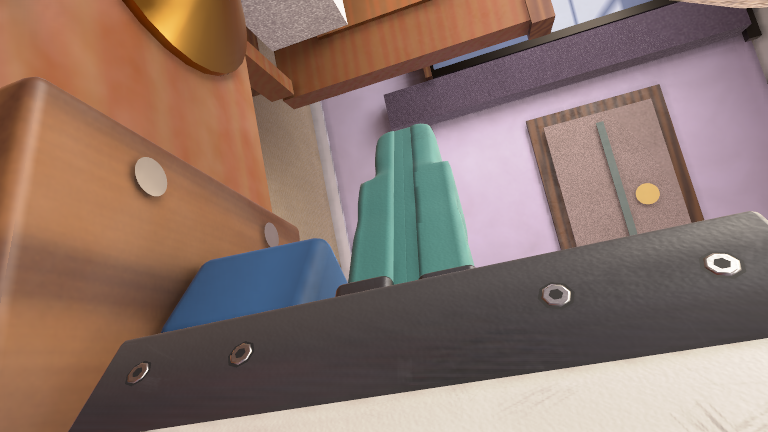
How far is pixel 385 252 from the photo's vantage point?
0.311 ft

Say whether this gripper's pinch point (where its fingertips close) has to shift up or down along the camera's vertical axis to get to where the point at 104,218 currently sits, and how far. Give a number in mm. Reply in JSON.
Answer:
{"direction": "down", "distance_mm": 24}

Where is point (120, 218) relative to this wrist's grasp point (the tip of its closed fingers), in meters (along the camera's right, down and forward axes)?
(-0.103, 0.025, -0.005)

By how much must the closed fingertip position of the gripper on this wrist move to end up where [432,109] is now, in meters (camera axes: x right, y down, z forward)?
(0.295, -0.645, 2.419)

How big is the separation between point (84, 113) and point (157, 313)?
7.5cm

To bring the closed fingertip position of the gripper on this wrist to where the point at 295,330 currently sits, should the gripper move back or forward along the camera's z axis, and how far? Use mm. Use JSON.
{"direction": "back", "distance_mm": 82}

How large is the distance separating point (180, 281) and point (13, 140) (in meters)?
0.072

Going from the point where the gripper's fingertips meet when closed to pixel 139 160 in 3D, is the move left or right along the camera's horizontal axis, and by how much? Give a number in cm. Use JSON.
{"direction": "left", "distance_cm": 10.4}

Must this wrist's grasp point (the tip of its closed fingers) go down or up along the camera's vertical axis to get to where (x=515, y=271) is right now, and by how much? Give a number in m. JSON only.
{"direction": "down", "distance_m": 0.032}

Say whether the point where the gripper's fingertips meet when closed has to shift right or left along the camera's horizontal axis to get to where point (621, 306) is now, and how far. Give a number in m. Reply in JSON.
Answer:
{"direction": "right", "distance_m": 0.021}

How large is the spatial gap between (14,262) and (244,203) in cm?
12.1

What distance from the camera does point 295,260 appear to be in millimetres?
155

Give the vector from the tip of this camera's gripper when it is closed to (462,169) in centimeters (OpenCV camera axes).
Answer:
(49.7, -27.6, 248.8)

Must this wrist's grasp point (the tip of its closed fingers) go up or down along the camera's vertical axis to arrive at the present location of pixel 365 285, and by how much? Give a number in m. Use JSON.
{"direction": "down", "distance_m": 0.038}

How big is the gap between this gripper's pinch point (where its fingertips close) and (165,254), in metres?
0.104

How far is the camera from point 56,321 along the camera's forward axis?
4.56 inches

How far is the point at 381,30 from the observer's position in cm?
158.6

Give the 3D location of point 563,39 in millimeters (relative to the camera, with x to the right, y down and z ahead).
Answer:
(1062, -1044, 2419)

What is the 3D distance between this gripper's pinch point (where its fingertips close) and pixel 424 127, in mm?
14

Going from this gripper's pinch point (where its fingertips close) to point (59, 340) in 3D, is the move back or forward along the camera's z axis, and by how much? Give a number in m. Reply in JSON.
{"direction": "back", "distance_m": 0.035}
